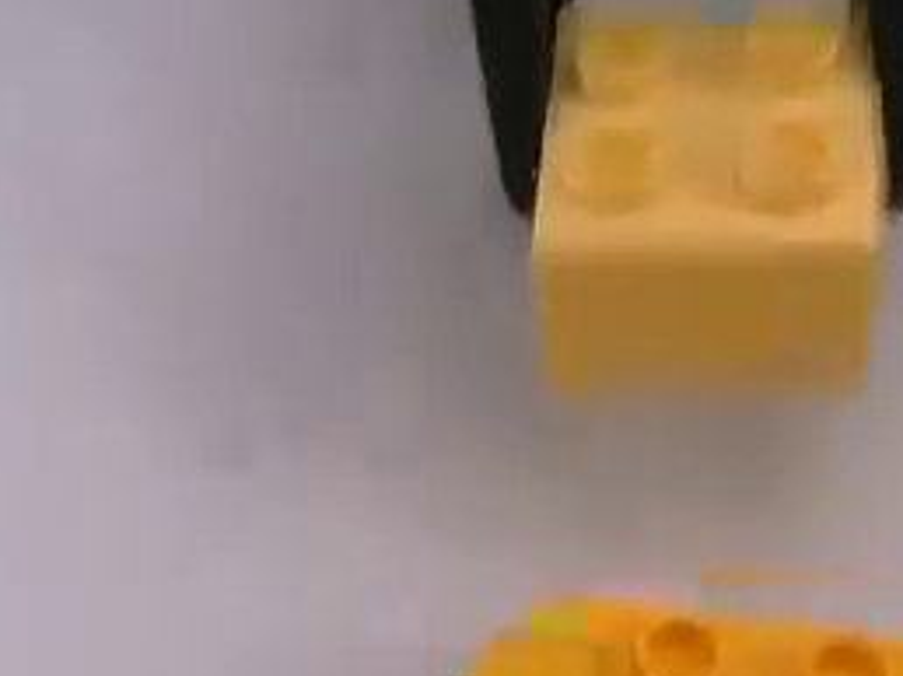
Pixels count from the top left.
Planning a pinch grasp on the four-stud yellow block: how wide is it?
Options: 0.2 inches | 0.3 inches | 1.3 inches | 0.6 inches
1.3 inches
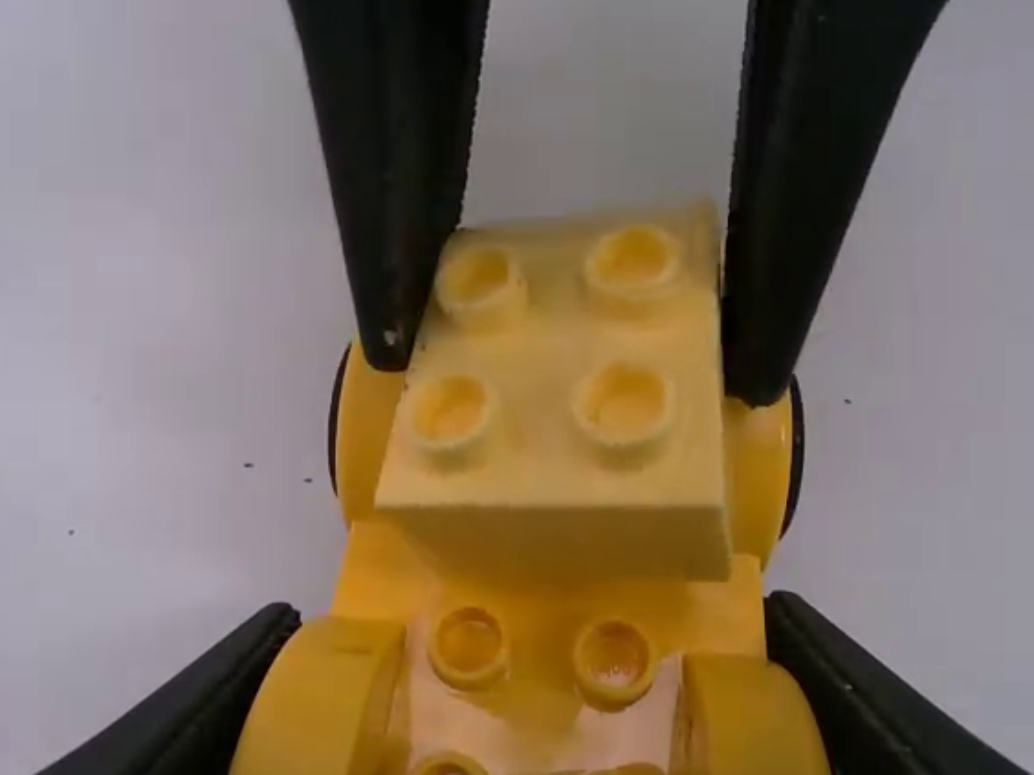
Planning a pinch grasp on the pale yellow block @ (554, 451): how wide is it?
Options: 2.3 inches | 1.2 inches | 0.7 inches | 0.4 inches
1.2 inches
